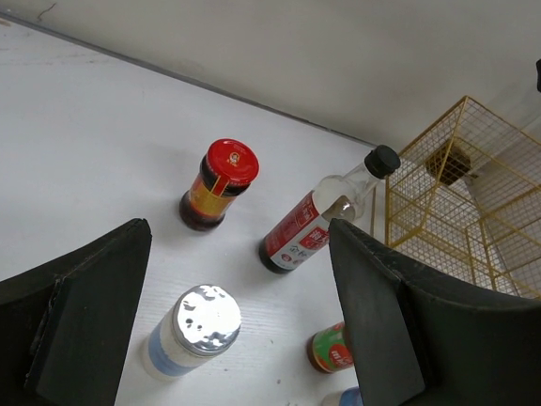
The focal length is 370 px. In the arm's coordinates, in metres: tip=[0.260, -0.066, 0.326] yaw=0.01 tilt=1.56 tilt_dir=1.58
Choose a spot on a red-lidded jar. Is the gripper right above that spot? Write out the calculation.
Red-lidded jar: at (228, 165)
Where the gripper would land: (121, 375)
Error right in the image ≈ 0.059 m
Error up in the image ≈ 0.203 m
Image right, in the arm's axes = (cos(yaw), sin(yaw)) = (cos(0.01), sin(0.01)) = (1.000, 0.010)
Image up, in the arm's axes = (-sin(yaw), cos(yaw)) = (-0.010, 1.000)
Move = error right × image right + error up × image up = 0.059 × (1.000, 0.010) + 0.203 × (-0.010, 1.000) = (0.057, 0.204) m
Goal = tip + move = (0.260, -0.066) + (0.057, 0.204) = (0.317, 0.138) m
Length of the move = √(0.057² + 0.204²) = 0.212 m
Lined up (within 0.02 m)? 0.212 ≥ 0.02, so no
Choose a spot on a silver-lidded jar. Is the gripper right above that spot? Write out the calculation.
Silver-lidded jar: at (199, 328)
Where the gripper would land: (121, 375)
Error right in the image ≈ 0.038 m
Error up in the image ≈ 0.014 m
Image right, in the arm's axes = (cos(yaw), sin(yaw)) = (cos(0.01), sin(0.01)) = (1.000, 0.010)
Image up, in the arm's axes = (-sin(yaw), cos(yaw)) = (-0.010, 1.000)
Move = error right × image right + error up × image up = 0.038 × (1.000, 0.010) + 0.014 × (-0.010, 1.000) = (0.038, 0.014) m
Goal = tip + move = (0.260, -0.066) + (0.038, 0.014) = (0.298, -0.052) m
Length of the move = √(0.038² + 0.014²) = 0.040 m
Lined up (within 0.02 m)? 0.040 ≥ 0.02, so no
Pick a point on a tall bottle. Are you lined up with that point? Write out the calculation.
Tall bottle: at (300, 236)
Where the gripper would land: (121, 375)
Error right in the image ≈ 0.171 m
Error up in the image ≈ 0.154 m
Image right, in the arm's axes = (cos(yaw), sin(yaw)) = (cos(0.01), sin(0.01)) = (1.000, 0.010)
Image up, in the arm's axes = (-sin(yaw), cos(yaw)) = (-0.010, 1.000)
Move = error right × image right + error up × image up = 0.171 × (1.000, 0.010) + 0.154 × (-0.010, 1.000) = (0.169, 0.156) m
Goal = tip + move = (0.260, -0.066) + (0.169, 0.156) = (0.429, 0.090) m
Length of the move = √(0.169² + 0.156²) = 0.230 m
Lined up (within 0.02 m)? 0.230 ≥ 0.02, so no
